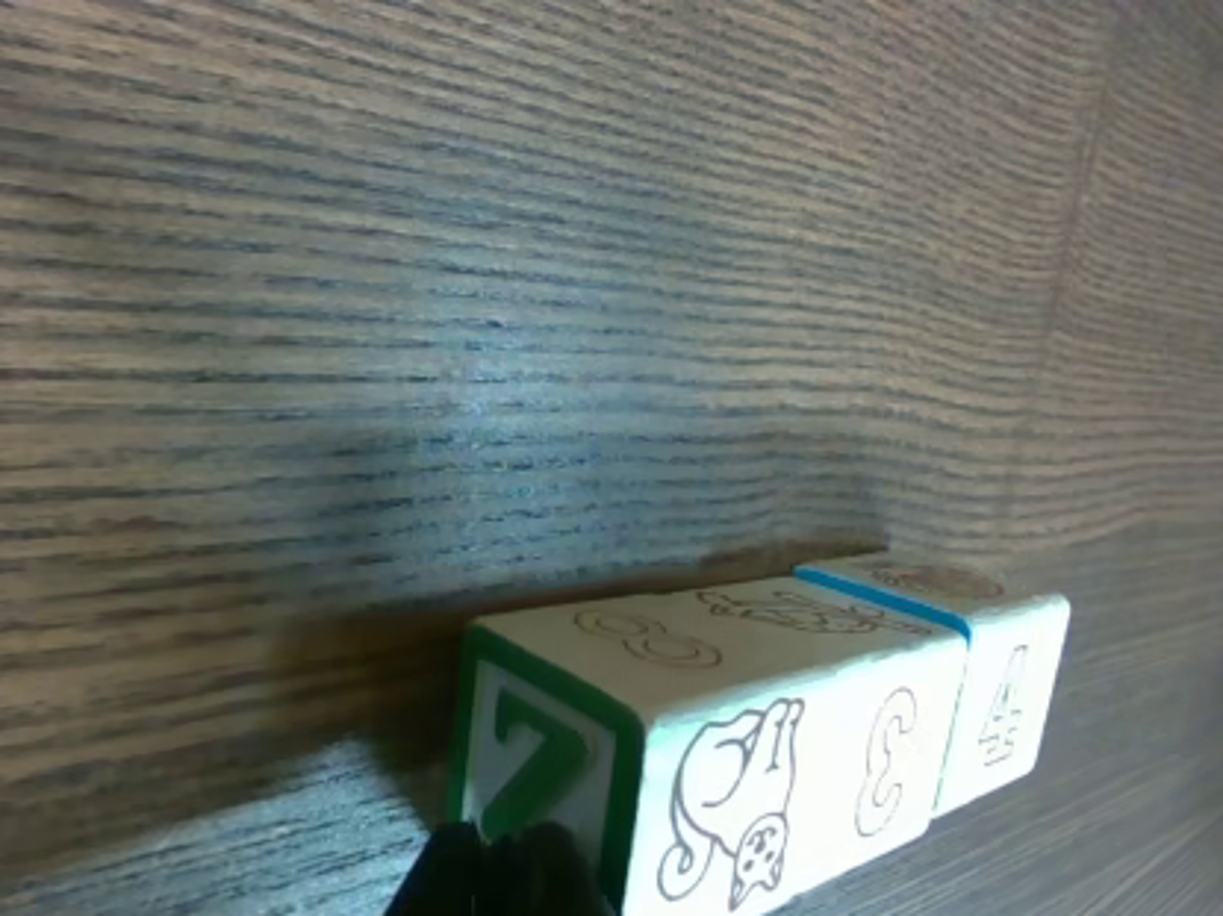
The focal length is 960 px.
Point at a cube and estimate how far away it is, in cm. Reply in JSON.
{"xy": [714, 723], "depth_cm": 9.2}
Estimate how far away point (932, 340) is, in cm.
15.9
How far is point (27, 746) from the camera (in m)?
0.085
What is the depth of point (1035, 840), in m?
0.240
